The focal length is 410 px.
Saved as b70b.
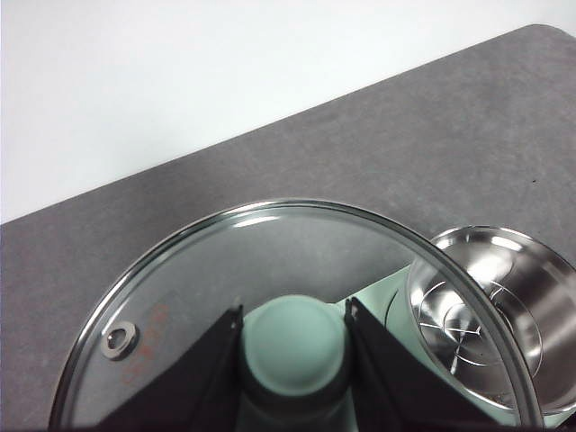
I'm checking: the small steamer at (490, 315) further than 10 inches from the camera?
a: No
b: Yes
a
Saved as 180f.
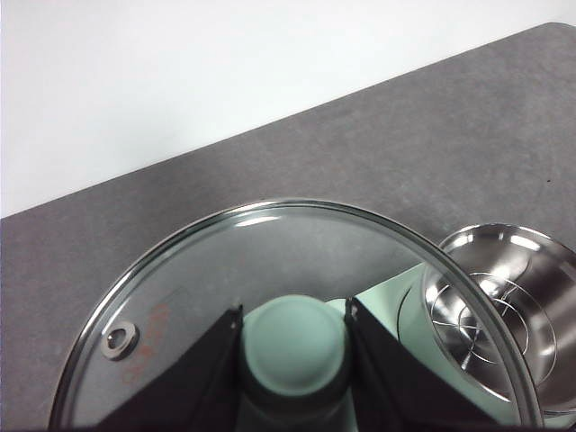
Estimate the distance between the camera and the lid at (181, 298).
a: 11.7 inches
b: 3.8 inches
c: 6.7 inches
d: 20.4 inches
c
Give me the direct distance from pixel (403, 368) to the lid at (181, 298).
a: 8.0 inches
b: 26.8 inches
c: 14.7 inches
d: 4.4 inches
d
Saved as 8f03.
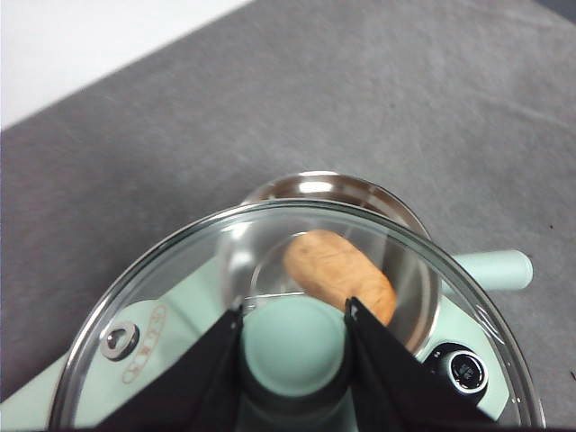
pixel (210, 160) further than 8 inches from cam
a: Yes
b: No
a
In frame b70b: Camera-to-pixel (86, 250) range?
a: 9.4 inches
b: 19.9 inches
b
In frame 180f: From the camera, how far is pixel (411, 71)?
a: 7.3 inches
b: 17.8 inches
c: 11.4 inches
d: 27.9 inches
d
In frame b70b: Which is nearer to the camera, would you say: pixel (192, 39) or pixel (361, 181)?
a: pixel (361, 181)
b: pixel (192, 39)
b
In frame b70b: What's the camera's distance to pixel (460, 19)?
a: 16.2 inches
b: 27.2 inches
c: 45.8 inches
b
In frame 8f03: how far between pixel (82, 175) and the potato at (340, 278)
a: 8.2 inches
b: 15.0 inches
b
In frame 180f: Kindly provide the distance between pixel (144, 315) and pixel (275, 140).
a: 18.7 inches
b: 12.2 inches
a
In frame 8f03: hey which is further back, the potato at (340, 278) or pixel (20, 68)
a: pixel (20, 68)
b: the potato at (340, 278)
a
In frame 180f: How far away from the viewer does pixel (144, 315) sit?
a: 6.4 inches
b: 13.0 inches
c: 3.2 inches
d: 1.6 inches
a
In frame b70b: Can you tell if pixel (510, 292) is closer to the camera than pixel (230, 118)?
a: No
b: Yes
b
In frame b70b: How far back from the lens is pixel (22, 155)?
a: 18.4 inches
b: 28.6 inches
a
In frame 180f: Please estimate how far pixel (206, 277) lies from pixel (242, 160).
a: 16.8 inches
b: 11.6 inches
a
